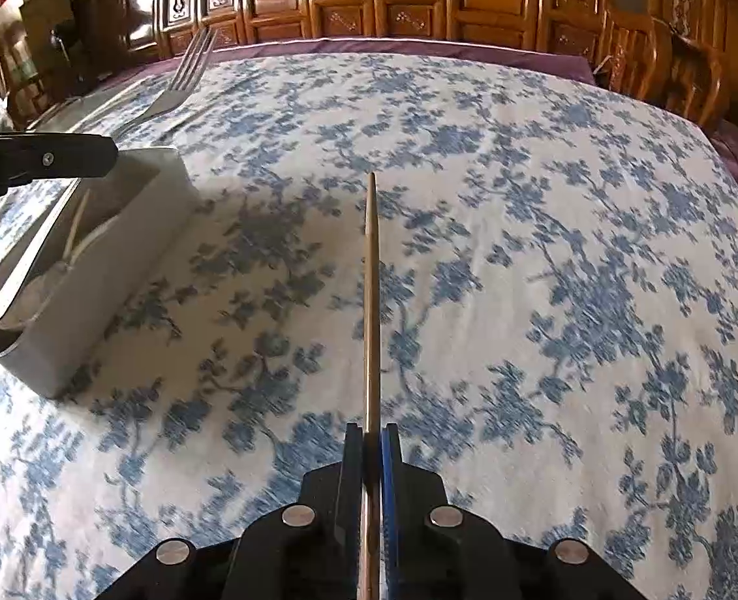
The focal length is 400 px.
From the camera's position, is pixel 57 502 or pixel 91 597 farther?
pixel 57 502

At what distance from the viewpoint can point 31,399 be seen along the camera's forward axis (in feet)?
0.668

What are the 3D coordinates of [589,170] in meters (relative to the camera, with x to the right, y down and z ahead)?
(0.201, -0.124, 0.318)

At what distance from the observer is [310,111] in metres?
0.417

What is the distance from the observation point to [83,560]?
0.137 m

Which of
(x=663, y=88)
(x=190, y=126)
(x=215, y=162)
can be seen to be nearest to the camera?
(x=215, y=162)

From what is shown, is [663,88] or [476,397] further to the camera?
[663,88]

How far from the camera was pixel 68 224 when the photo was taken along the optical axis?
0.934 feet

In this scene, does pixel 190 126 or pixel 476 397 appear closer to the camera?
pixel 476 397

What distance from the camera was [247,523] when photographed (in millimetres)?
156

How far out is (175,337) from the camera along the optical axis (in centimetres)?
22.7

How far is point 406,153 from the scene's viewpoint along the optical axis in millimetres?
339

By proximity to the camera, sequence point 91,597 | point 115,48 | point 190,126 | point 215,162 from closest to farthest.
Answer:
point 91,597, point 215,162, point 190,126, point 115,48

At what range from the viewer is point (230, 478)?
0.559 feet

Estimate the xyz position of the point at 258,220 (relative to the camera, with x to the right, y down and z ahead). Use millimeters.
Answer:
(-83, -61, 292)

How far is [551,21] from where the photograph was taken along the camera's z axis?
86.2 cm

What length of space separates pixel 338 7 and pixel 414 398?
52.08 inches

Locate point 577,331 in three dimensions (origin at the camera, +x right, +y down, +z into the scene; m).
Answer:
(0.120, 0.016, 0.209)

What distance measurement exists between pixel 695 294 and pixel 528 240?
13.7 cm

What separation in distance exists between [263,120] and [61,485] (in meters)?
0.403

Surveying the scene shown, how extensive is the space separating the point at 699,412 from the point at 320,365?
222 millimetres

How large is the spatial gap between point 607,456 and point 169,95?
283 mm

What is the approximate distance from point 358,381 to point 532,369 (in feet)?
0.299
